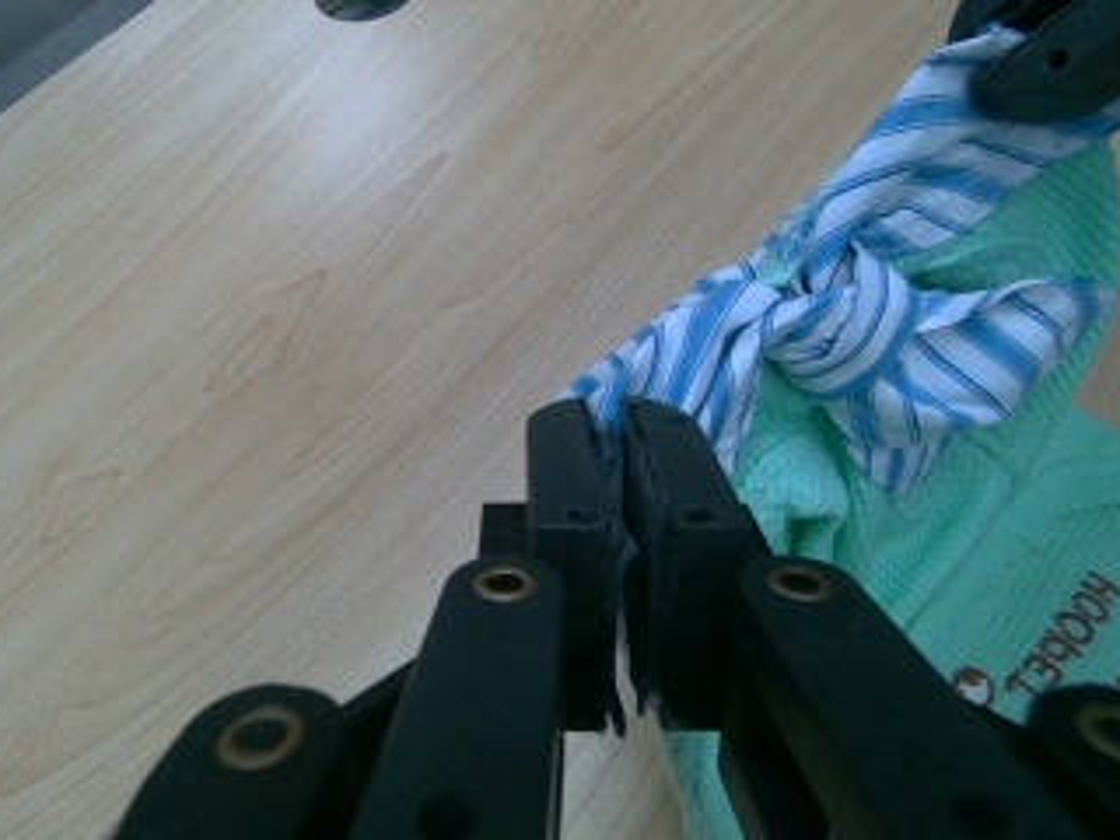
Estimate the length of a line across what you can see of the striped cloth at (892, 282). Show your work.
Actual span ≈ 4.4 cm
Opposite edges: (815, 197), (1011, 411)
Span in the image = √((1011 - 815)² + (411 - 197)²) = 290 px
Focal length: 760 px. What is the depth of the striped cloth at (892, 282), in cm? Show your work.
Distance from the camera = focal length · actual span / span in the image = 760 · 4.4 / 290 = 11.5 cm
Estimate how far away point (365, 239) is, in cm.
28.9
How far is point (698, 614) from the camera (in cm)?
7.6
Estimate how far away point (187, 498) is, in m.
0.247
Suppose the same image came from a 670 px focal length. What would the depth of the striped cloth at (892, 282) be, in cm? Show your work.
Distance from the camera = focal length · actual span / span in the image = 670 · 4.4 / 290 = 10.2 cm
